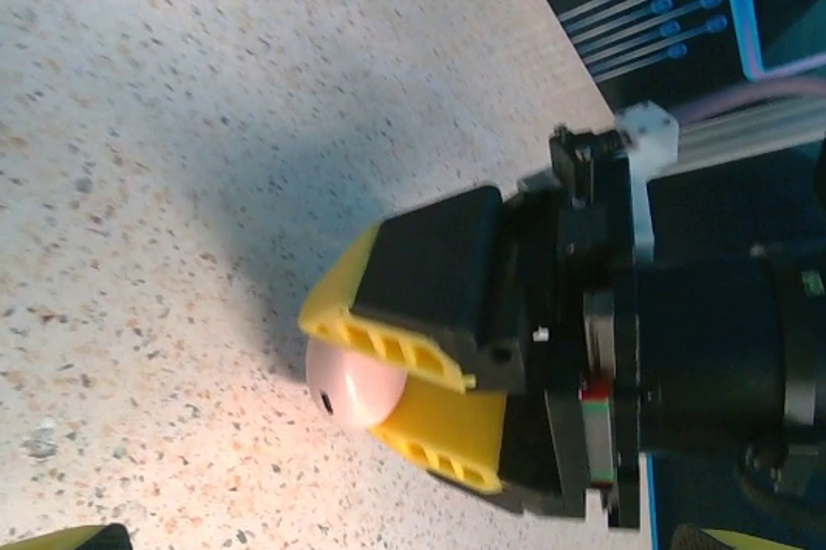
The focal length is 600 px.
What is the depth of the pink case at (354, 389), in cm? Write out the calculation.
Actual size ≈ 3.3 cm
Opposite edges: (307, 372), (396, 405)
Size in pixels = √((396 - 307)² + (405 - 372)²) = 95 px
Depth = focal length · actual size / size in pixels = 600 · 3.3 / 95 = 20.8 cm
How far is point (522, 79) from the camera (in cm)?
47.0
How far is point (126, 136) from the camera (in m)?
0.18
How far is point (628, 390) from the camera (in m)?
0.15
